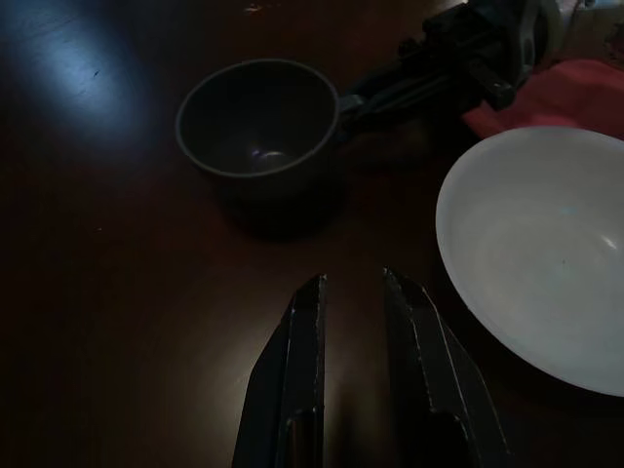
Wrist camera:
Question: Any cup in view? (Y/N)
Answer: Y

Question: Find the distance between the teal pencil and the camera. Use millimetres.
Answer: not found

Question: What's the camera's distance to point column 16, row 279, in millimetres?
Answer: 252

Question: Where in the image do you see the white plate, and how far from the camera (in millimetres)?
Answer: column 546, row 253, 245 millimetres

